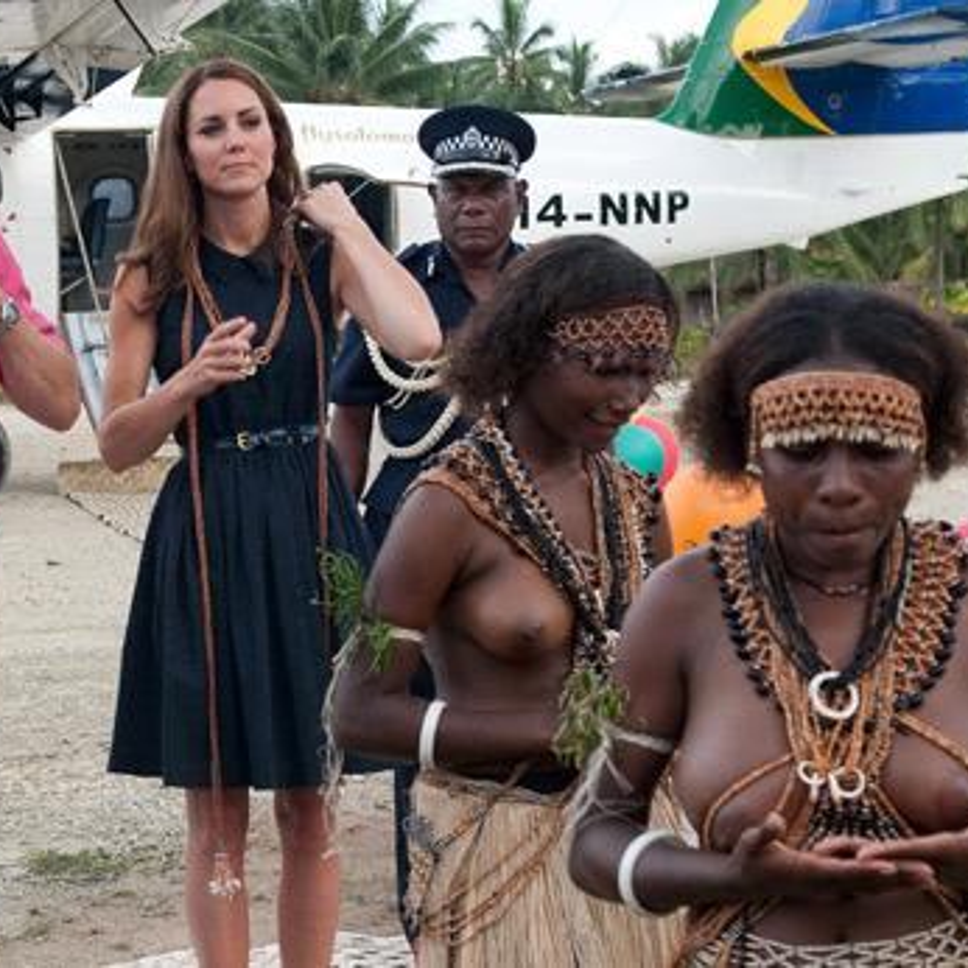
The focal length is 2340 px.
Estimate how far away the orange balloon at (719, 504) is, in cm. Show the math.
Edge pixels: (664, 505), (763, 505)
Actual size ≈ 22.0 cm
Size in pixels = 763 − 664 = 99 px
Depth = focal length × actual size / size in pixels = 2340 × 22.0 / 99 = 520.0 cm
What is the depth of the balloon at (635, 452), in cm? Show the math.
Edge pixels: (613, 444), (663, 469)
Actual size ≈ 13.6 cm
Size in pixels = √((663 − 613)² + (469 − 444)²) = 56 px
Depth = focal length × actual size / size in pixels = 2340 × 13.6 / 56 = 568.3 cm
